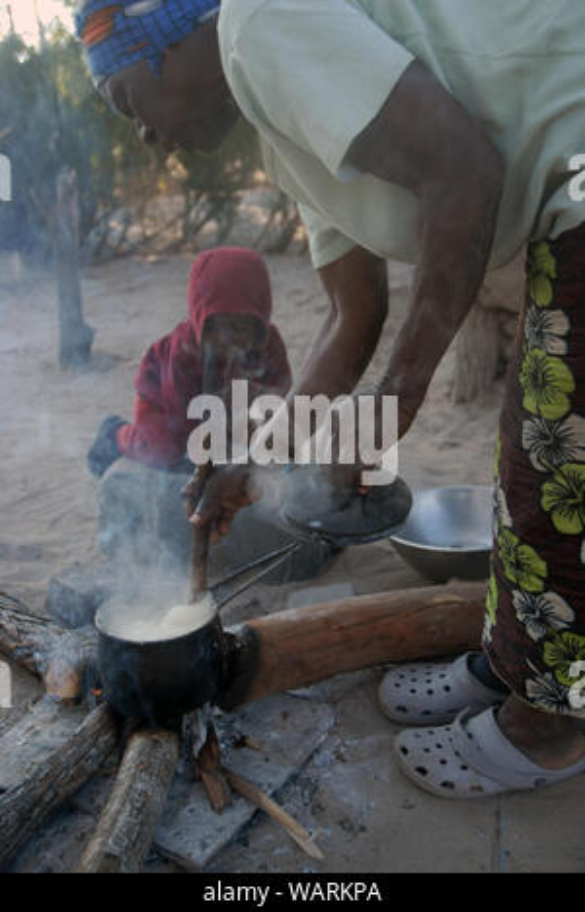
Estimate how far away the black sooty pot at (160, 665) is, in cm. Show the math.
Endpoints: (98, 669), (222, 669)
Actual size ≈ 30.1 cm
Size in pixels = 222 − 98 = 124 px
Focal length ≈ 770 px
Depth = focal length × actual size ÷ size in pixels = 770 × 30.1 ÷ 124 = 186.9 cm
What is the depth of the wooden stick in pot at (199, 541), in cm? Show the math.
Endpoints: (202, 466), (198, 600)
Actual size ≈ 36.7 cm
Size in pixels = √((202 − 198)² + (600 − 466)²) = 134 px
Depth = focal length × actual size ÷ size in pixels = 770 × 36.7 ÷ 134 = 210.9 cm
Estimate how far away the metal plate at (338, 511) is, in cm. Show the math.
Endpoints: (283, 501), (409, 514)
Actual size ≈ 28.1 cm
Size in pixels = √((409 − 283)² + (514 − 501)²) = 127 px
Depth = focal length × actual size ÷ size in pixels = 770 × 28.1 ÷ 127 = 170.4 cm
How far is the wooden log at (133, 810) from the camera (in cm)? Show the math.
Endpoints: (165, 732), (107, 872)
Actual size ≈ 33.7 cm
Size in pixels = √((165 − 107)² + (872 − 732)²) = 152 px
Depth = focal length × actual size ÷ size in pixels = 770 × 33.7 ÷ 152 = 170.7 cm
